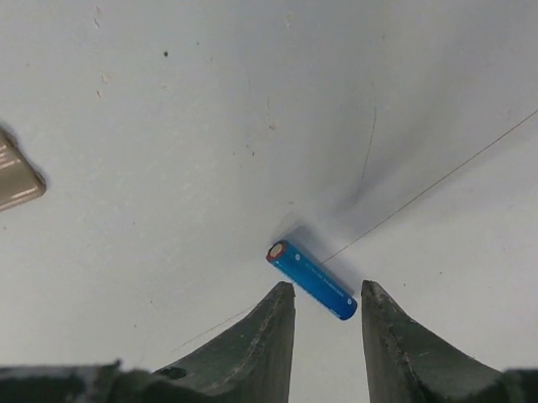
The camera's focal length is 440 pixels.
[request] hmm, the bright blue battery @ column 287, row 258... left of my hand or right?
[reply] Left
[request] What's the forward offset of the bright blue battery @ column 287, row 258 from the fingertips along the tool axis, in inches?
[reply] 0.6 inches
